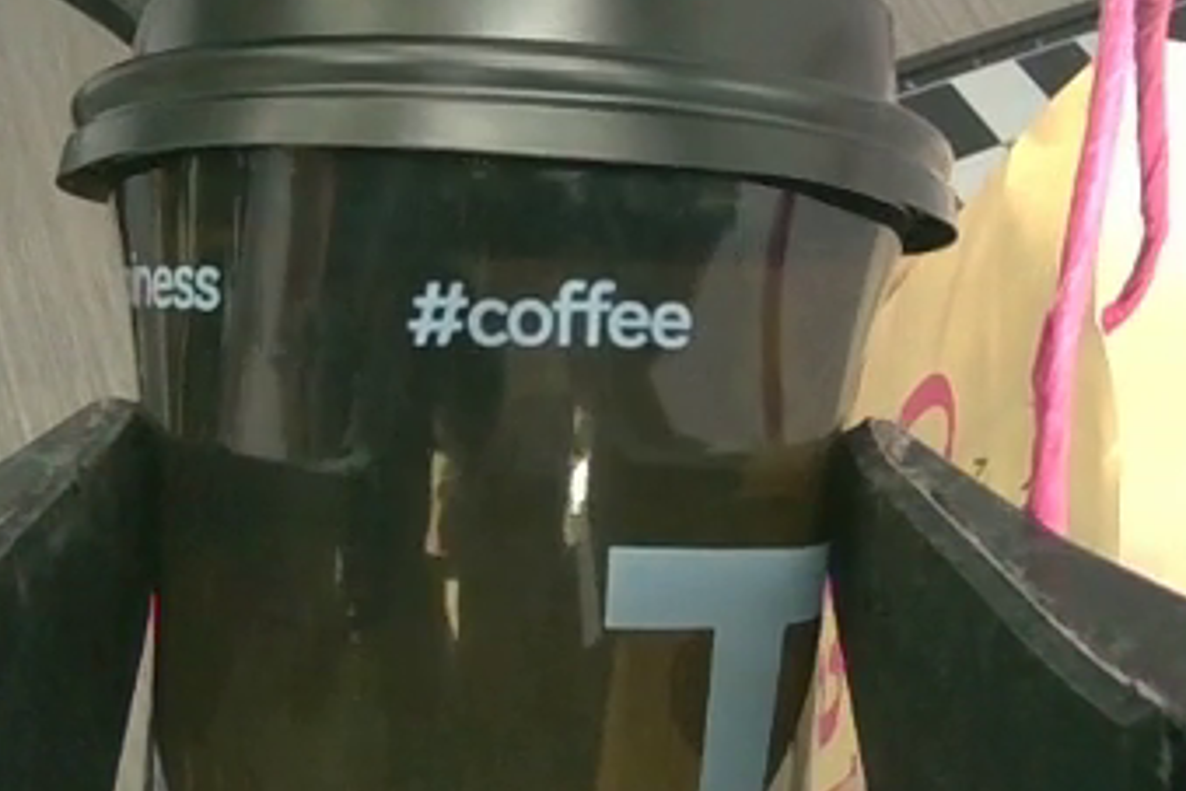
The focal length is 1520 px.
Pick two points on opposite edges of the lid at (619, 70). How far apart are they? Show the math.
Physical size ≈ 6.4 cm
Edge pixels: (139, 40), (893, 88)
Size in pixels = √((893 − 139)² + (88 − 40)²) = 756 px
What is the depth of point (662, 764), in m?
0.116
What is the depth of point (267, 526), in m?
0.117
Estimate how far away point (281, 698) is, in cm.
11.6
